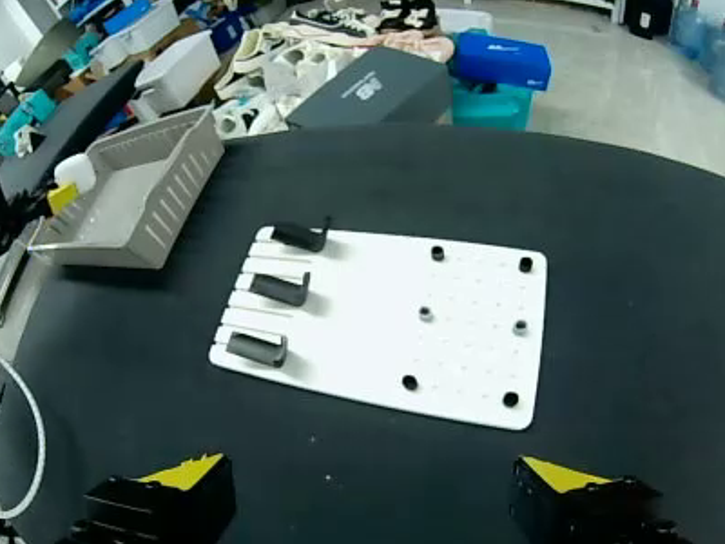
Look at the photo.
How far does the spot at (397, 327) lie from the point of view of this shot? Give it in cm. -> It's roughly 32.1 centimetres from the lens.
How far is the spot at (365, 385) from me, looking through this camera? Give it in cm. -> Around 30.3 centimetres.
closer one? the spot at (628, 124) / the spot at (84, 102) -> The spot at (84, 102), by the look of it.
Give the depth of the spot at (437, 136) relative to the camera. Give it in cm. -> Close to 44.5 centimetres.
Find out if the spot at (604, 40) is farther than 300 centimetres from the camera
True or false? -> False.
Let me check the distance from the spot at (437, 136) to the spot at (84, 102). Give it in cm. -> My estimate is 150.3 centimetres.
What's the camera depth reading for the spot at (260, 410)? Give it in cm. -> I'd say 32.1 centimetres.
